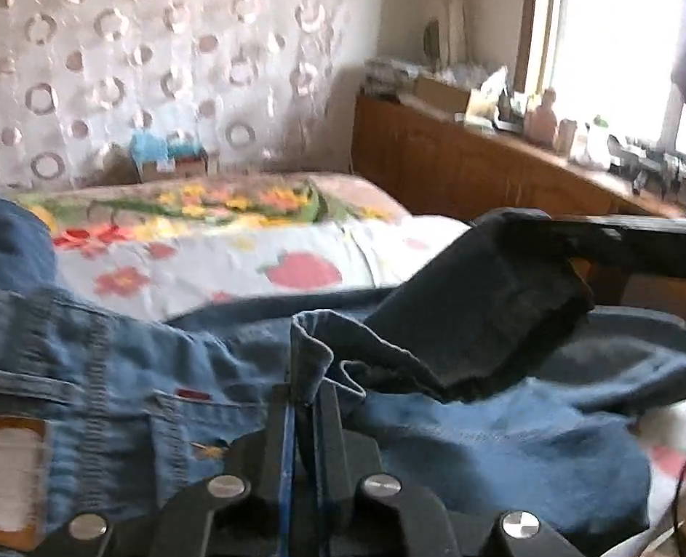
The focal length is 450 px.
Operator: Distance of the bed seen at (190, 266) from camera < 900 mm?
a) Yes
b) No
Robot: a) Yes
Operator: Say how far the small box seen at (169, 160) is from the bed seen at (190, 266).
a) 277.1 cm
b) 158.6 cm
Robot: b) 158.6 cm
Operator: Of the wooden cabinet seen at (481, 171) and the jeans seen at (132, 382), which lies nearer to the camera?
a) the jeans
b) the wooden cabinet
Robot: a) the jeans
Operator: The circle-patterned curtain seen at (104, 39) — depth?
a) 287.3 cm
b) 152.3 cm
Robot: b) 152.3 cm
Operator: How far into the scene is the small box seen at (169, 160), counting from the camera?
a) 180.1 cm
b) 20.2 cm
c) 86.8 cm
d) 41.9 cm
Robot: a) 180.1 cm
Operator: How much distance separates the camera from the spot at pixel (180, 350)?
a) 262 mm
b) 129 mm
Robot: a) 262 mm
